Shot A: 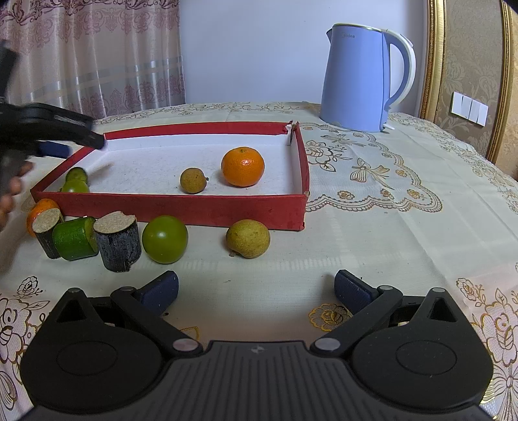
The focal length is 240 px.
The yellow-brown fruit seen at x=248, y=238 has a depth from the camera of 160 millimeters.
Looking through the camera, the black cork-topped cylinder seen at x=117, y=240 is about 150 millimeters away.
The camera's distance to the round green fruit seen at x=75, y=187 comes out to 205 millimeters.
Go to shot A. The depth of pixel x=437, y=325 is 53 millimeters.
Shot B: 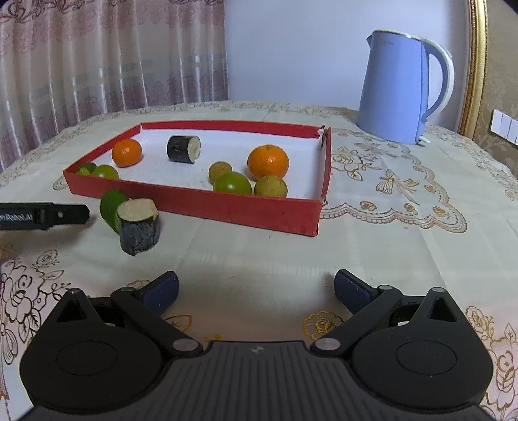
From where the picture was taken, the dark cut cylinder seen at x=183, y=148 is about 283 millimeters away.
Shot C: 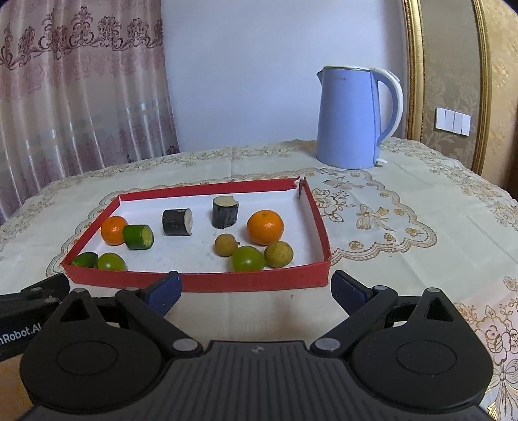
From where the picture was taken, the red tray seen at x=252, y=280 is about 217 millimeters away.
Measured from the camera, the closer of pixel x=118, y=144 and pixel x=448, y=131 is pixel x=448, y=131.
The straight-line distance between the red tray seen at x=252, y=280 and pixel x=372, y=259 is 143 millimeters.
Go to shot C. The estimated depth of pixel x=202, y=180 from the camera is 486 millimeters.
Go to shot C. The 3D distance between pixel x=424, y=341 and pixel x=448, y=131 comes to 1063 millimeters.
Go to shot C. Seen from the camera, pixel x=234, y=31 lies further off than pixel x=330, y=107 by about 456 millimeters.
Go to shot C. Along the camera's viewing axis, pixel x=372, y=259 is 256 millimeters out.
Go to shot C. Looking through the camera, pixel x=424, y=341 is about 48 millimeters away.
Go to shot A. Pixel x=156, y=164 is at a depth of 297 millimeters.
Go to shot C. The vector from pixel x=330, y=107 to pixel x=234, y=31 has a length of 849 millimeters.
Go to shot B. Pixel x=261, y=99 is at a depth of 1207 millimeters.
